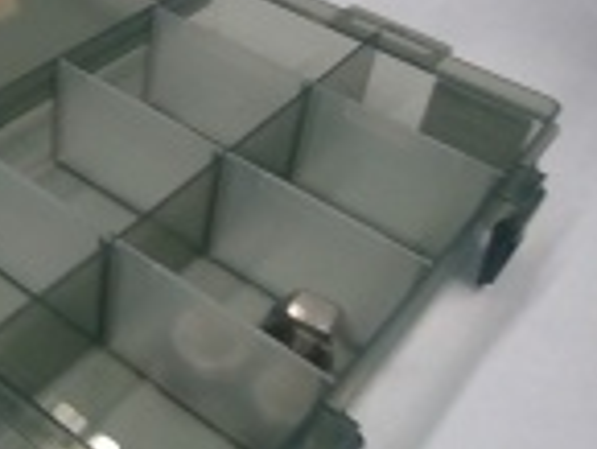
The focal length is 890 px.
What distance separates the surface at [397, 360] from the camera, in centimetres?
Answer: 26.0 cm
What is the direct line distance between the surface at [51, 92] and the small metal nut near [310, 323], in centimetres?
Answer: 10.8 cm
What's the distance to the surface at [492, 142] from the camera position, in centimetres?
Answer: 31.4 cm
